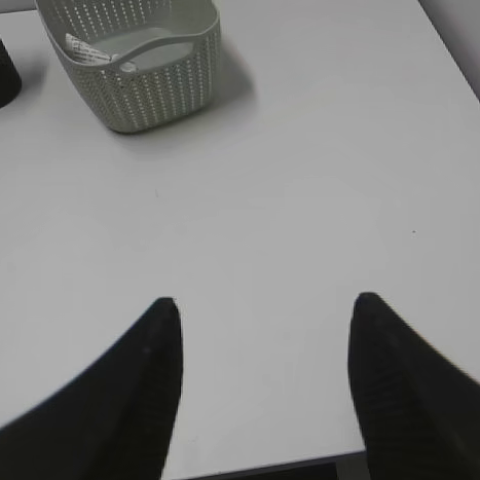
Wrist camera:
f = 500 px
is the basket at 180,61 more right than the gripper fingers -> no
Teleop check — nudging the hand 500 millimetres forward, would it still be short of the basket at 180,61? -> no
